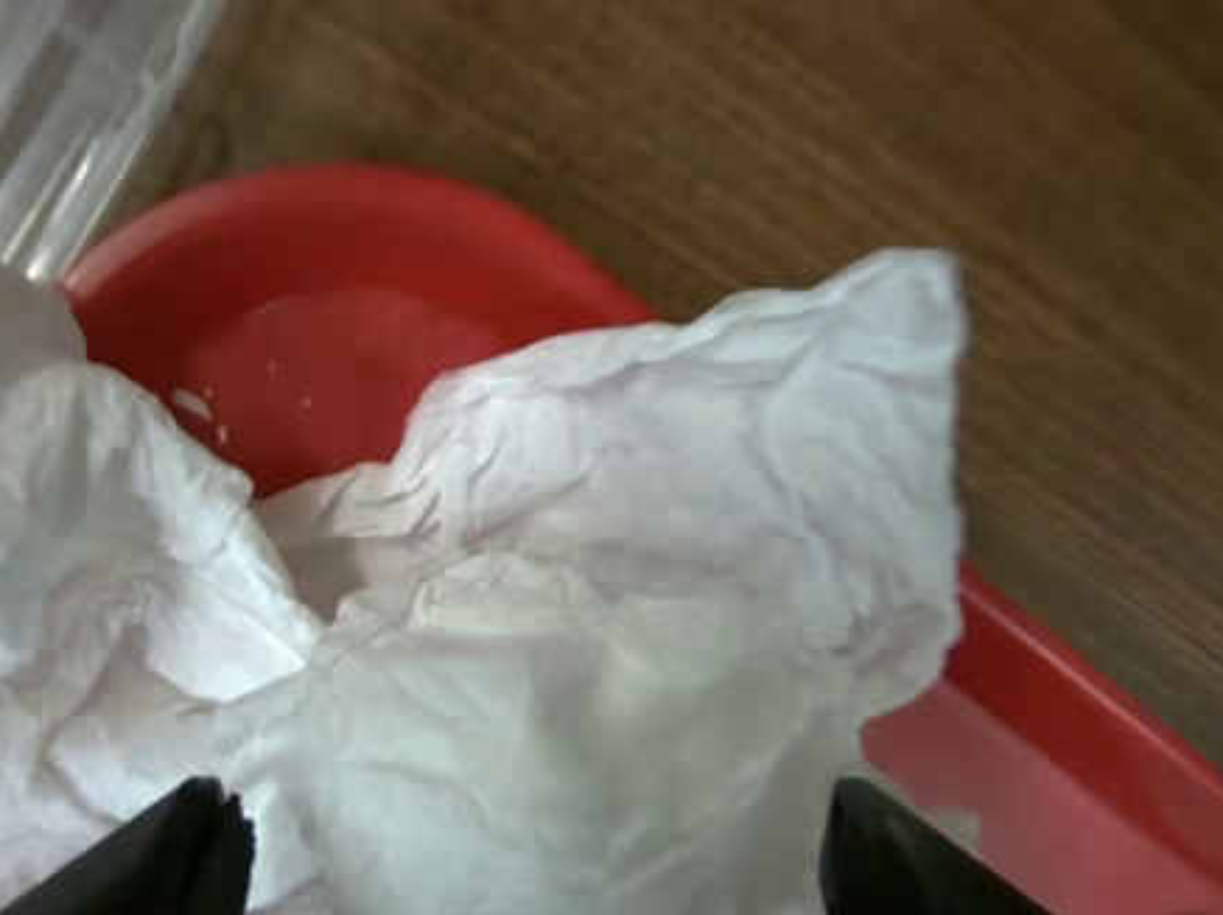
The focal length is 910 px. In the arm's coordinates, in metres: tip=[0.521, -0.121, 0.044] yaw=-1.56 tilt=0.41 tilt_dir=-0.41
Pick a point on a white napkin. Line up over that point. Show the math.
White napkin: pixel (538, 647)
Where the gripper would land: (515, 794)
Offset right in the picture ≈ 0.004 m
Offset up in the picture ≈ 0.015 m
Picture right, in the arm's axes = (cos(yaw), sin(yaw)) = (cos(-1.56), sin(-1.56)) = (0.011, -1.000)
Picture up, in the arm's axes = (-sin(yaw), cos(yaw)) = (1.000, 0.011)
Move = offset right × picture right + offset up × picture up = 0.004 × (0.011, -1.000) + 0.015 × (1.000, 0.011) = (0.015, -0.004) m
Target = tip + move = (0.521, -0.121) + (0.015, -0.004) = (0.536, -0.125) m
Length of the move = √(0.015² + (-0.004)²) = 0.016 m
Lined up already (within 0.02 m)? 0.016 < 0.02, so yes
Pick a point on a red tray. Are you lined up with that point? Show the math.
Red tray: pixel (1129, 838)
Where the gripper would land: (515, 794)
Offset right in the picture ≈ 0.124 m
Offset up in the picture ≈ -0.033 m
Picture right, in the arm's axes = (cos(yaw), sin(yaw)) = (cos(-1.56), sin(-1.56)) = (0.011, -1.000)
Picture up, in the arm's axes = (-sin(yaw), cos(yaw)) = (1.000, 0.011)
Move = offset right × picture right + offset up × picture up = 0.124 × (0.011, -1.000) + (-0.033) × (1.000, 0.011) = (-0.032, -0.124) m
Target = tip + move = (0.521, -0.121) + (-0.032, -0.124) = (0.489, -0.245) m
Length of the move = √((-0.032)² + (-0.124)²) = 0.128 m
Lined up (within 0.02 m)? 0.128 ≥ 0.02, so no
